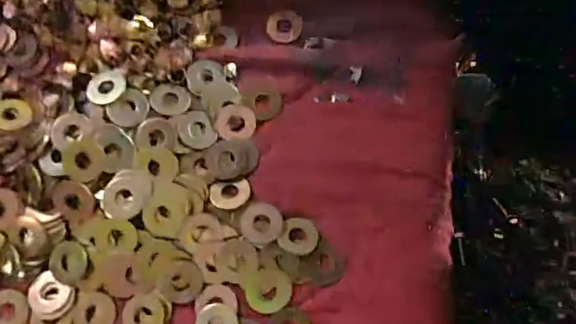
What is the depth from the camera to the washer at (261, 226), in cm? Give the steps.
Opposite edges: (239, 222), (283, 222)
Actual size across the view ~ 2.6 cm
Apparent size = 283 - 239 = 44 px
Focal length ~ 490 px
Depth = focal length * actual size / apparent size = 490 * 2.6 / 44 = 29.0 cm
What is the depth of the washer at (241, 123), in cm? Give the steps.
Opposite edges: (214, 123), (256, 122)
Actual size across the view ~ 2.7 cm
Apparent size = sqrt((256 - 214)**2 + (123 - 122)**2) = 42 px
Depth = focal length * actual size / apparent size = 490 * 2.7 / 42 = 31.5 cm
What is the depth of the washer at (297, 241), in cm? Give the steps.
Opposite edges: (277, 238), (319, 238)
Actual size across the view ~ 2.5 cm
Apparent size = 319 - 277 = 42 px
Depth = focal length * actual size / apparent size = 490 * 2.5 / 42 = 29.2 cm
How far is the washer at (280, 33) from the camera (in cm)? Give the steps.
Opposite edges: (265, 26), (302, 26)
Actual size across the view ~ 2.5 cm
Apparent size = 302 - 265 = 37 px
Depth = focal length * actual size / apparent size = 490 * 2.5 / 37 = 33.1 cm
